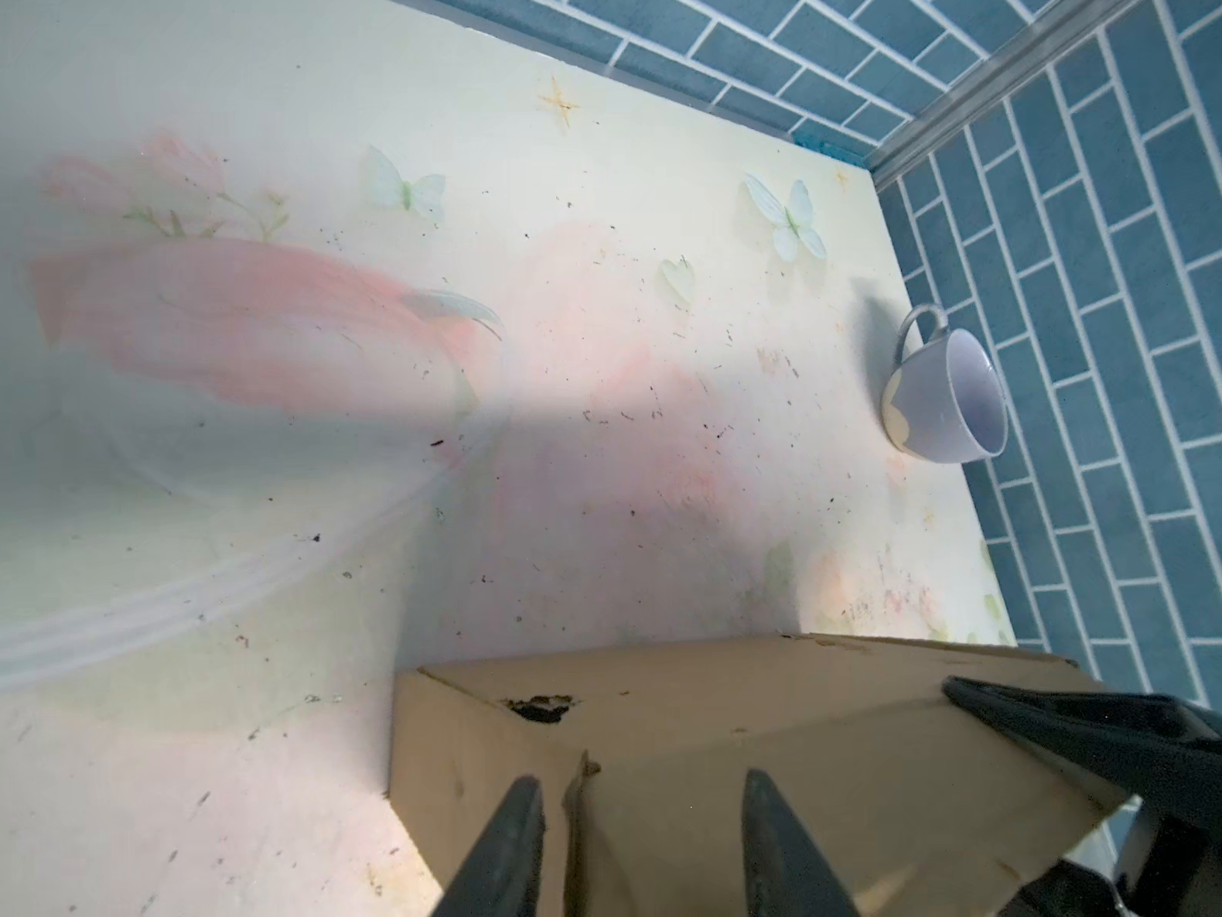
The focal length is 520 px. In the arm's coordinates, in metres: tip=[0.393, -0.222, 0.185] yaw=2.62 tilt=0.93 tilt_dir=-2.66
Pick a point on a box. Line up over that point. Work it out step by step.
Box: pixel (936, 815)
Where the gripper would land: (535, 765)
Gap right in the image ≈ 0.084 m
Gap up in the image ≈ -0.013 m
Image right, in the arm's axes = (cos(yaw), sin(yaw)) = (cos(2.62), sin(2.62)) = (-0.867, 0.498)
Image up, in the arm's axes = (-sin(yaw), cos(yaw)) = (-0.498, -0.867)
Move = gap right * image right + gap up * image up = 0.084 * (-0.867, 0.498) + (-0.013) * (-0.498, -0.867) = (-0.066, 0.053) m
New position = tip + move = (0.393, -0.222) + (-0.066, 0.053) = (0.327, -0.169) m
Length of the move = sqrt((-0.066)^2 + 0.053^2) = 0.085 m
Lined up to begin with (within 0.02 m)? 0.085 >= 0.02, so no
